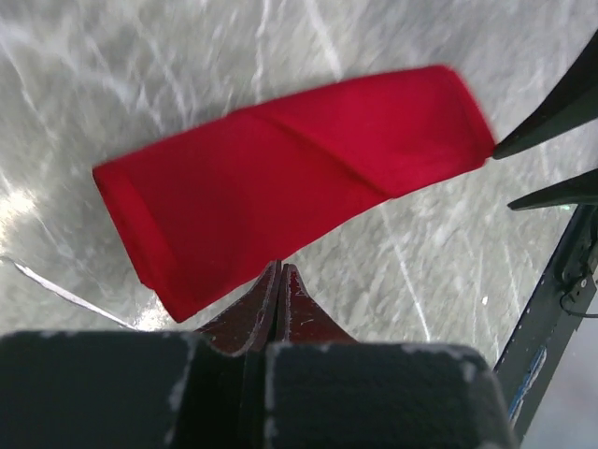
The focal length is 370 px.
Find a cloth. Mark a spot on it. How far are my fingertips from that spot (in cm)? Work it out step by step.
Where the fingertips would meet: at (283, 270), depth ≈ 14.9 cm
Cloth: at (222, 198), depth ≈ 18.2 cm
Forward = object depth − fingertip depth = 18.2 − 14.9 = 3.3 cm
Right of the fingertips ≈ -3.1 cm
Down from the fingertips ≈ -3.2 cm
Distance = √(forward² + right² + down²) = √(3.3² + (-3.1)² + (-3.2)²) = 5.5 cm
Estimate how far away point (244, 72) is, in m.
0.202
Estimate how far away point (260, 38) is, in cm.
20.4
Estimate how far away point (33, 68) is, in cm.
15.5
